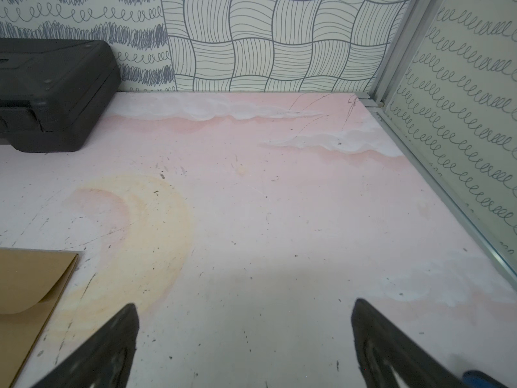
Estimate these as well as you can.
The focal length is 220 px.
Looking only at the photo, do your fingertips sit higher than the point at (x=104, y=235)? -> No.
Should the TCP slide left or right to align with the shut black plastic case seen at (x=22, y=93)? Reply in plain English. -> For alignment with the shut black plastic case seen at (x=22, y=93), the direction of travel is left.
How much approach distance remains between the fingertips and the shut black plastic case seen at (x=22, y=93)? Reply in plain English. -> Measured along the approach axis, the fingertips are short of the shut black plastic case seen at (x=22, y=93) by 17.2 centimetres.
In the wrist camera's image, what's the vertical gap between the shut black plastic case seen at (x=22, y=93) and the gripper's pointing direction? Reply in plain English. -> On the wrist cam picture, the shut black plastic case seen at (x=22, y=93) is away from where the fingers aim, vertically, by 7.1 centimetres up.
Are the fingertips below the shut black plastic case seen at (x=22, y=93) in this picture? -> Yes.
